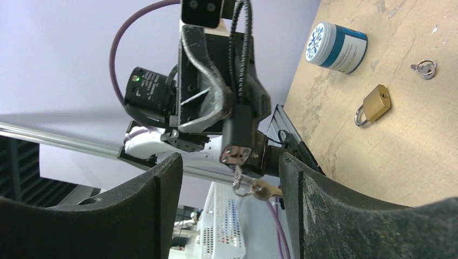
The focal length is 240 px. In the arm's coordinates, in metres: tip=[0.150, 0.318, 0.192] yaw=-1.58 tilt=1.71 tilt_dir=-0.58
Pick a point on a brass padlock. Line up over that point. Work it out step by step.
Brass padlock: pixel (376, 106)
Where the gripper would land: right of the picture
Gap right in the picture ≈ 0.049 m (measured parallel to the ground, though from here the point appears left of the landing spot)
Gap up in the picture ≈ 0.139 m
Picture right, in the arm's axes = (cos(yaw), sin(yaw)) = (cos(-1.58), sin(-1.58)) = (-0.009, -1.000)
Picture up, in the arm's axes = (-sin(yaw), cos(yaw)) = (1.000, -0.009)
Move = gap right × picture right + gap up × picture up = 0.049 × (-0.009, -1.000) + 0.139 × (1.000, -0.009) = (0.139, -0.050) m
New position = tip + move = (0.150, 0.318) + (0.139, -0.050) = (0.289, 0.268) m
Distance to move = √(0.139² + (-0.050)²) = 0.148 m
Already lined up (within 0.02 m)? 0.148 ≥ 0.02, so no
